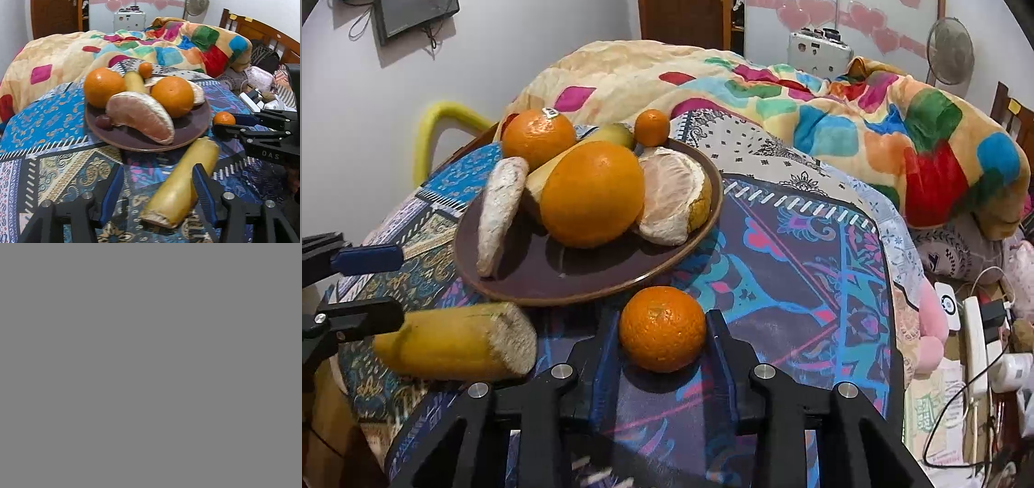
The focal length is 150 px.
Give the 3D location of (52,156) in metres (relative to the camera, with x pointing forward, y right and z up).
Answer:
(0.167, -0.134, -0.045)

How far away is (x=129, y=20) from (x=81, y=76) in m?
1.359

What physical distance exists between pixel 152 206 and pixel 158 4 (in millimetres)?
2243

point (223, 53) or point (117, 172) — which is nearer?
point (117, 172)

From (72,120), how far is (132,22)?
5.303 ft

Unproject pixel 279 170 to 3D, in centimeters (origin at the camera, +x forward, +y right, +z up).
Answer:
(15.7, 20.5, -7.5)

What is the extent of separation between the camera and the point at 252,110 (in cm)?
57.0

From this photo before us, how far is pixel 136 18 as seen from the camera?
1.357 m

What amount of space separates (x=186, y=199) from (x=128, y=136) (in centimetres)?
10.9

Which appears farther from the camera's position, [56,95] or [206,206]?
[56,95]

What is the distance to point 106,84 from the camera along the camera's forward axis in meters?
0.197

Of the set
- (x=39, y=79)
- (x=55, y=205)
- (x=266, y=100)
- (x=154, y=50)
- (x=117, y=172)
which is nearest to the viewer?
(x=55, y=205)

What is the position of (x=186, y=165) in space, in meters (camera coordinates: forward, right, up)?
(0.134, 0.034, -0.042)

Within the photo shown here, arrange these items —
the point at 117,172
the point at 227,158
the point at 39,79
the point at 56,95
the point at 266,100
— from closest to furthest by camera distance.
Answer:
the point at 117,172, the point at 227,158, the point at 56,95, the point at 39,79, the point at 266,100

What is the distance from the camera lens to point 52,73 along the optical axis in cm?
41.1

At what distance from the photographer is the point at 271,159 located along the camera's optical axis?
10.9 centimetres

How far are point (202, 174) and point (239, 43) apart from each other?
26.98 inches

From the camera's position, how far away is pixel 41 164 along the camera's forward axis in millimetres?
156

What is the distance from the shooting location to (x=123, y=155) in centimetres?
17.7

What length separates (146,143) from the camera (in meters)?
0.177

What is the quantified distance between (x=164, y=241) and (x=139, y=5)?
219.5 cm

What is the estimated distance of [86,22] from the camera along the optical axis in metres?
1.484

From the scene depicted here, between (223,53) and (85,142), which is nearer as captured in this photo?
(85,142)
